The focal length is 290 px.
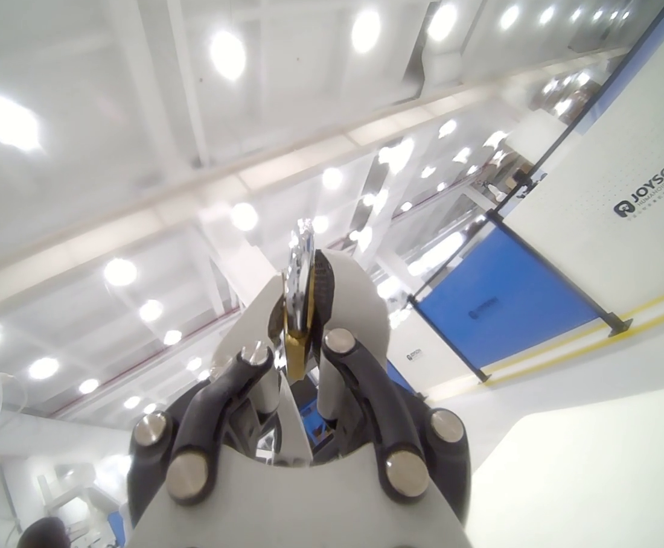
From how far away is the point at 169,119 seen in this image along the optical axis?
2.633 m

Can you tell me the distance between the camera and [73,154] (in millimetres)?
2265

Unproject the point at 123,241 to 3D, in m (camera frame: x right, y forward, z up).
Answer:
(-1.898, 2.475, 0.294)

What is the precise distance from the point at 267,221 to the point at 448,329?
8.564ft

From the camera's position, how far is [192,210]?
9.037 feet

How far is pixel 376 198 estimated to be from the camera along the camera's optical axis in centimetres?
487.5

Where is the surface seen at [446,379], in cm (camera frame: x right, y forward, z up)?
(134.8, 346.5, -124.9)

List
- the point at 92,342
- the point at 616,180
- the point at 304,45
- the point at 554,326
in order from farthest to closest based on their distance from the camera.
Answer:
the point at 92,342
the point at 304,45
the point at 554,326
the point at 616,180

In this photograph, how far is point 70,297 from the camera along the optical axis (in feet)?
9.568

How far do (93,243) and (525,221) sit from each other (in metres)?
3.555

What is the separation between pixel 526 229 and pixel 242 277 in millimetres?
2442

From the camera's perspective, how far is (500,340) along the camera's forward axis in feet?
9.276

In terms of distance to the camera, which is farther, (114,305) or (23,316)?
(114,305)

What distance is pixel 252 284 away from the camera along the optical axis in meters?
2.860

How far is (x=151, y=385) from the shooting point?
16.398 ft

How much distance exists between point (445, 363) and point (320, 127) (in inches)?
130.95

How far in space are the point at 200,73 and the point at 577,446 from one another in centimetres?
342.7

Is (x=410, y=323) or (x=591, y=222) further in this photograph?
(x=410, y=323)

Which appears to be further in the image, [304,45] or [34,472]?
[34,472]

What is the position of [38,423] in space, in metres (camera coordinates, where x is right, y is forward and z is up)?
(-4.287, 3.641, -2.195)

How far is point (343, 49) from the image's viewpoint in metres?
3.359

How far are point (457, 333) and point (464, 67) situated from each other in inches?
172.56

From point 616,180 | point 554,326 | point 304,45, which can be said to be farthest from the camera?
point 304,45
